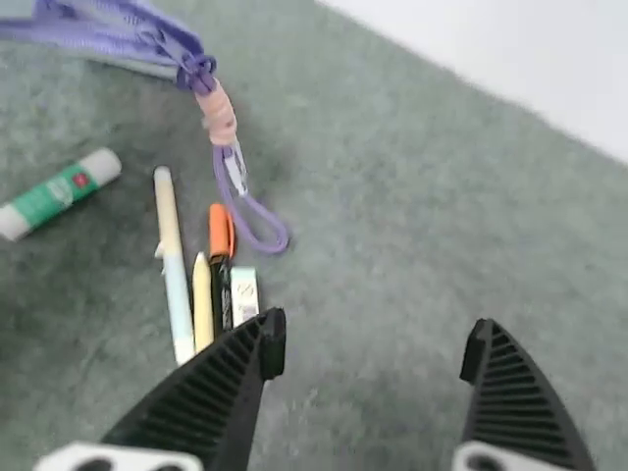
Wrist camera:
What depth would a depth sensor at the camera report for point [573, 234]? Measure in cm. Leave out the unit.

41.1

Check which of point [418, 87] and point [418, 341] is farther from the camera.

point [418, 87]

Give the depth of point [335, 313] relative to the camera. Measure in cm. Leave out the unit.

30.5

